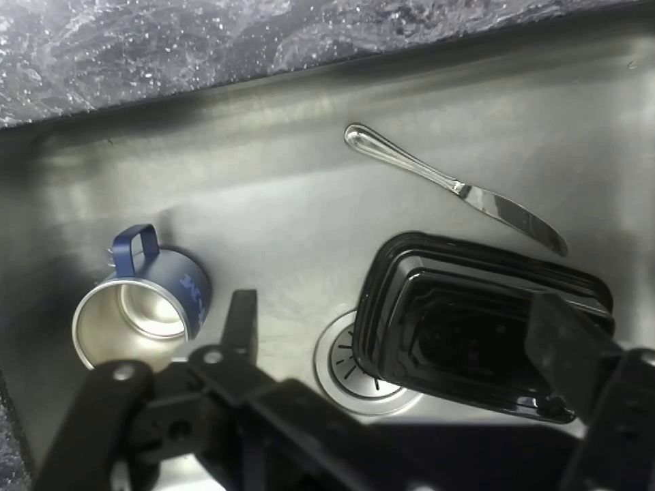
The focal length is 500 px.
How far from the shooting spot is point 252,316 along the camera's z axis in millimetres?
138

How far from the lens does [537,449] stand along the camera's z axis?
0.090 m

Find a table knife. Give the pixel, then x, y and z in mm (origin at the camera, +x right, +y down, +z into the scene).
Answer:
[468,194], at (120, -44, 436)

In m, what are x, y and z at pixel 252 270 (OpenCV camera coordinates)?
(-0.070, 0.023, 0.462)

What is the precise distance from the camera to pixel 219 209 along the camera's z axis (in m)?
0.445

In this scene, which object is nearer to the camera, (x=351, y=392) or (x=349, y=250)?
(x=349, y=250)

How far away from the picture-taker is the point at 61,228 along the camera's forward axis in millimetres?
441

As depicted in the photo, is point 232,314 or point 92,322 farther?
point 92,322

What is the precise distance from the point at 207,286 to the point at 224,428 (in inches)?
13.47

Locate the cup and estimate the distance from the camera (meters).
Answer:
[178,276], 0.396 meters

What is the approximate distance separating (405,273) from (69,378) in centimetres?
30.9

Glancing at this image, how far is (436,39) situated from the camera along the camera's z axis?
275mm

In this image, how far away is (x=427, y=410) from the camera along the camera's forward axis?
1.592 feet

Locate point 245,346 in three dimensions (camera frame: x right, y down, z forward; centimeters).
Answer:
(-2.1, 2.5, 12.4)

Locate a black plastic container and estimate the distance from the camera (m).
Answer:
(447,326), 0.426 m

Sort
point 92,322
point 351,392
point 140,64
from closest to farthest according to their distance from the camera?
point 140,64
point 92,322
point 351,392

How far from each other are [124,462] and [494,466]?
0.063m

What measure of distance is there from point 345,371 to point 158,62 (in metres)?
0.330

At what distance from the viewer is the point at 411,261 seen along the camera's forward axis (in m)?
0.435

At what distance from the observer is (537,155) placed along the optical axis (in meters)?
0.428
